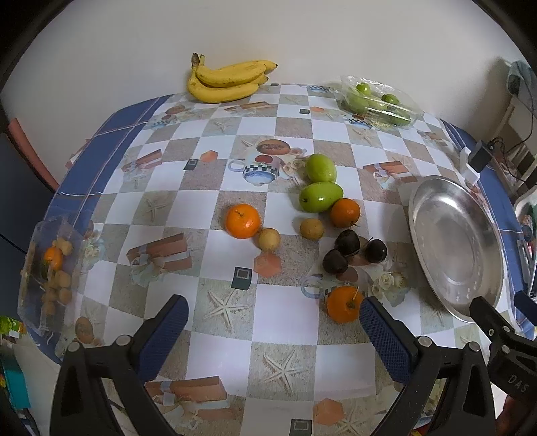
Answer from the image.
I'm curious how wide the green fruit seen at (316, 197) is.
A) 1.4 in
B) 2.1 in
A) 1.4 in
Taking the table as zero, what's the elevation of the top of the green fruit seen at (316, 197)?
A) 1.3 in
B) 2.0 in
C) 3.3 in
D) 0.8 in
A) 1.3 in
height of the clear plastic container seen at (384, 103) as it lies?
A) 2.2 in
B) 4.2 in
A) 2.2 in
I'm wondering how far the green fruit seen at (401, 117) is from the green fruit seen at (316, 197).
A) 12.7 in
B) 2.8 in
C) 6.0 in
A) 12.7 in
